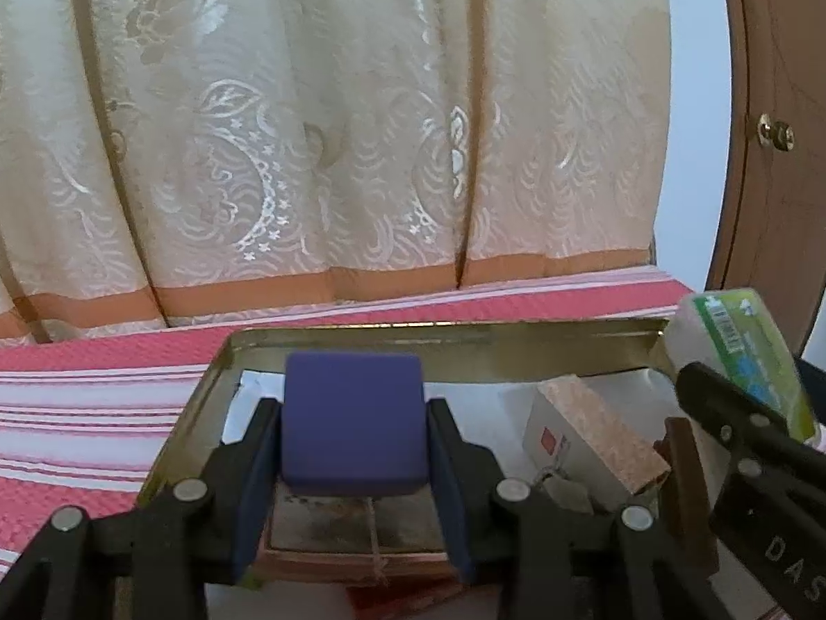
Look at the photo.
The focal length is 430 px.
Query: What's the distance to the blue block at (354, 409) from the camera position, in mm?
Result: Around 111 mm.
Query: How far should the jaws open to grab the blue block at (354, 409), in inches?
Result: Something like 1.5 in.
